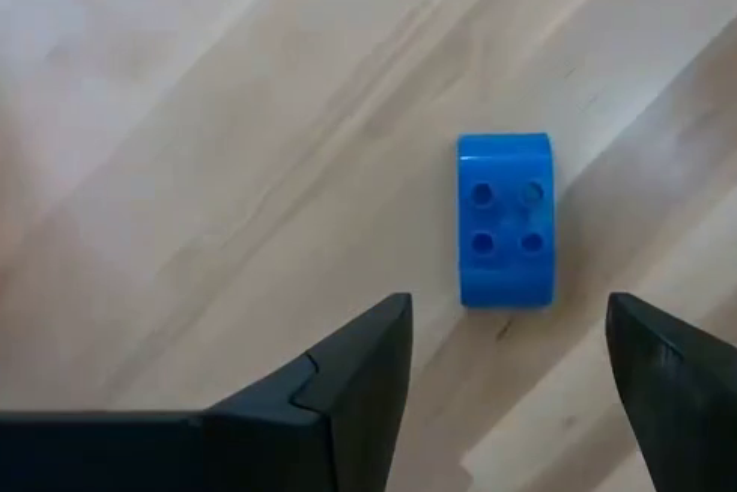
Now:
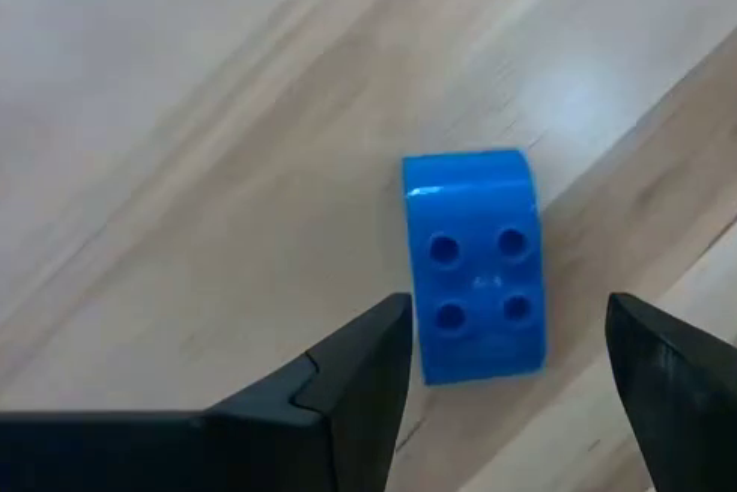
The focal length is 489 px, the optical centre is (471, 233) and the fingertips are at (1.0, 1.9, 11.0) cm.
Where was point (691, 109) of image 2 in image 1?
[717, 67]
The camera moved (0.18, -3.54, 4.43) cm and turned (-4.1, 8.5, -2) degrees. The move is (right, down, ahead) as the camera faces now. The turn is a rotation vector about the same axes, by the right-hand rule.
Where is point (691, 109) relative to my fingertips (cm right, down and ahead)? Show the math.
Match in image 1: (717, 67)
Lens distortion: small
Without the rotation = (717, 67) rotated by (4.1, -8.5, 2) degrees = (643, 46)
Disparity in y = 46 − 109 = -63 px
Pixels from centre = 46 − 233 = -187 px
Depth = (focal length × move down − pixels from centre × move ahead) / disparity = (489 × (-3.54) − (-187) × 4.43) / (-63) = (-1731.06 − (-828.41)) / (-63) = -902.65 / (-63) = 14.3 cm
Right of the camera = (x − centre x) × depth / focal length = (691 − 471) × 14.3 / 489 = 6.4 cm
Down from the camera = (y − centre y) × depth / focal length = (109 − 233) × 14.3 / 489 = -3.6 cm
From the fingertips = (right, down, depth) − fingertips = (6.4, -3.6, 14.3) − (1.0, 1.9, 11.0) = (5.4, -5.5, 3.3) cm
Between the fingers? no
